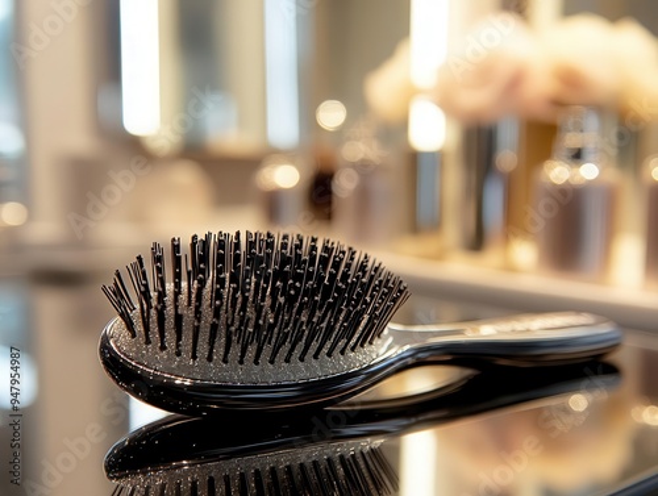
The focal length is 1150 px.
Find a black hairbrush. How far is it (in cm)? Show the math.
Pixel: (298, 326)
Edge pixels: (112, 322), (617, 334)
Apparent span = sqrt((617 - 112)**2 + (334 - 322)**2) = 505 px
True span ~ 20.8 cm
Distance from the camera = focal length * true span / apparent span = 1150 * 20.8 / 505 = 47.4 cm
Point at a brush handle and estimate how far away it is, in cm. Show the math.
Pixel: (509, 338)
Edge pixels: (396, 344), (620, 336)
Apparent span = sqrt((620 - 396)**2 + (344 - 336)**2) = 224 px
True span ~ 10.7 cm
Distance from the camera = focal length * true span / apparent span = 1150 * 10.7 / 224 = 54.9 cm
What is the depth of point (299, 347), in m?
0.475
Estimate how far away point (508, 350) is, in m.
0.544
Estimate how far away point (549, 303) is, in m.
0.719
